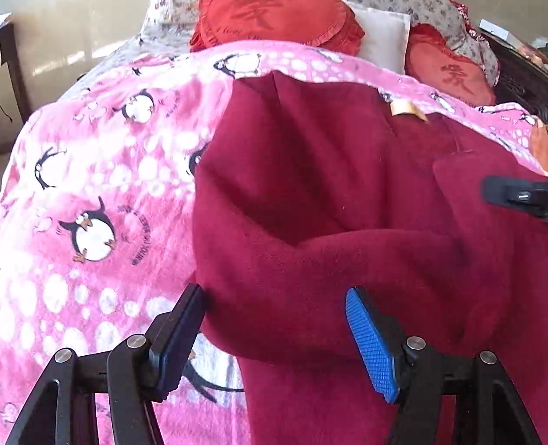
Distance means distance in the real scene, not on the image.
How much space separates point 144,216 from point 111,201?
1.34 inches

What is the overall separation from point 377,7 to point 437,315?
0.907 m

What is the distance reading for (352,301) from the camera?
109 millimetres

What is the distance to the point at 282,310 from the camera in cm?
11.8

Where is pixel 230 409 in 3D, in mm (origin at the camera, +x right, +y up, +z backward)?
(-24, -103, -120)

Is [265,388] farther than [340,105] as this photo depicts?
No

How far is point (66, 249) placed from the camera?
0.463ft

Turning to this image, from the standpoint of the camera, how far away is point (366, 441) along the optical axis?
9.7cm

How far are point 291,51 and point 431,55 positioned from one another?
69.8cm

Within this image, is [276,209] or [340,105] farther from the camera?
[340,105]

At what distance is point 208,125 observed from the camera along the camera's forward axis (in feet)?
0.686

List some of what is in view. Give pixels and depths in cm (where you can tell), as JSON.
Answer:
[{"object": "pink penguin blanket", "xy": [83, 202], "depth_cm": 17.0}, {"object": "dark carved bedframe", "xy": [538, 102]}, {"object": "orange patterned cloth", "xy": [546, 151]}]

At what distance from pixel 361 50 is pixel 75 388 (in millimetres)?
750

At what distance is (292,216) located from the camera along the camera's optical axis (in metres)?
0.156

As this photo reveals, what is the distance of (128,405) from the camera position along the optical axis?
1.83 inches

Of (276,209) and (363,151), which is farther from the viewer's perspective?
(363,151)

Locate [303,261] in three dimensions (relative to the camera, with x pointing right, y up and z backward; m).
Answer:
(0.014, -0.018, -0.123)

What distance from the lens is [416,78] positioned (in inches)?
26.27
